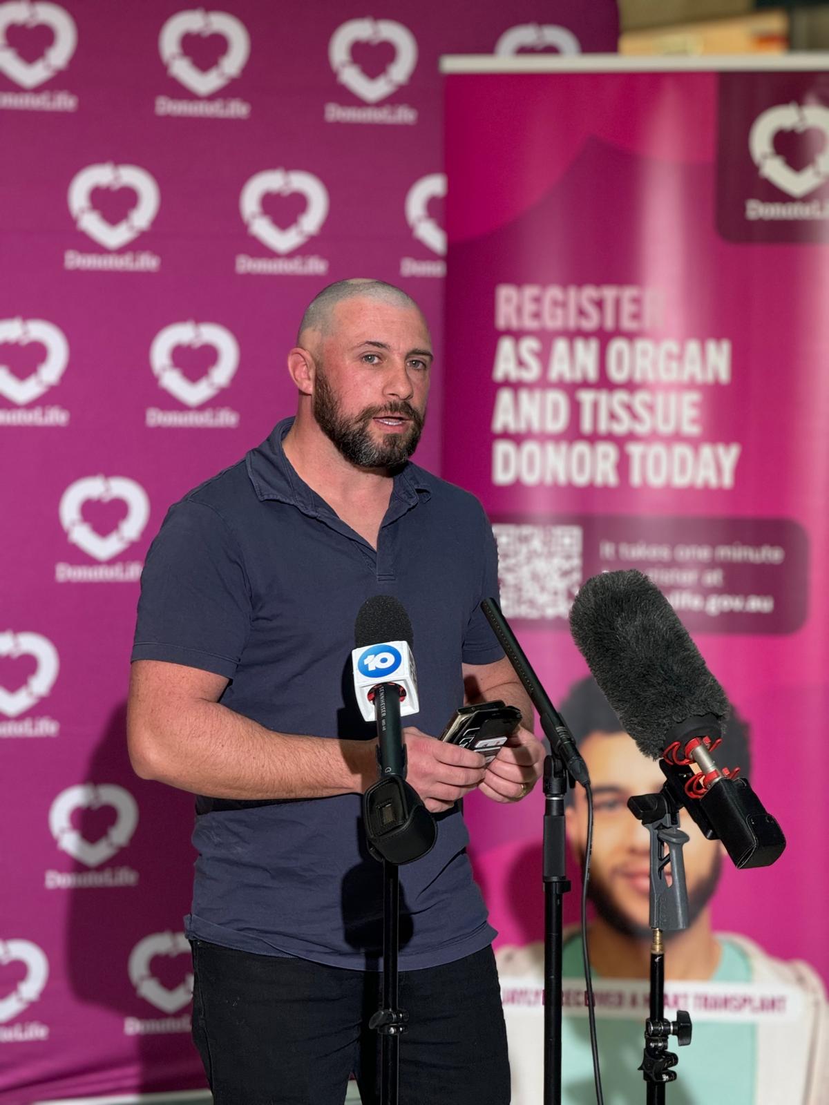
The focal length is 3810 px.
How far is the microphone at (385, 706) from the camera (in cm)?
395.5
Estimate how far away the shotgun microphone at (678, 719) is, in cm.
420.4
